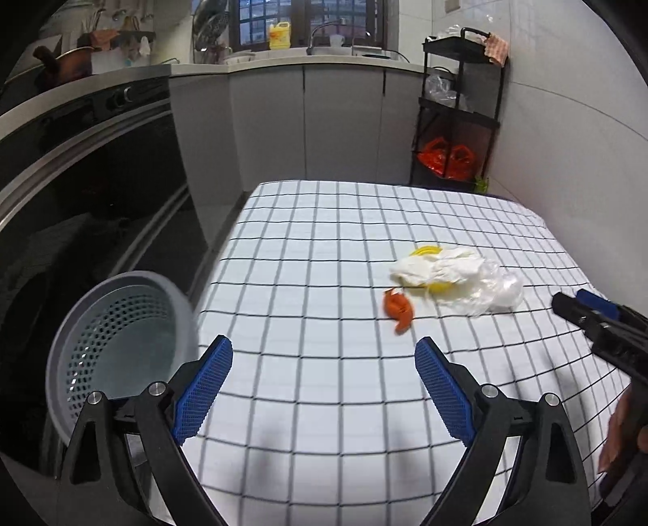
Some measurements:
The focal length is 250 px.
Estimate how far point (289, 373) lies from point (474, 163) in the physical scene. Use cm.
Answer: roughly 94.7 centimeters
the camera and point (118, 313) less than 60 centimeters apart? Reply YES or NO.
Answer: YES
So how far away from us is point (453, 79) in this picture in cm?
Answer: roughly 76.5 centimeters
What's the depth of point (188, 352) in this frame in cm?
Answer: roughly 20.5 centimeters
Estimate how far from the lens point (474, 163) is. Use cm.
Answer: roughly 75.1 centimeters
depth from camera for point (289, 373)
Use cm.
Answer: roughly 21.7 centimeters
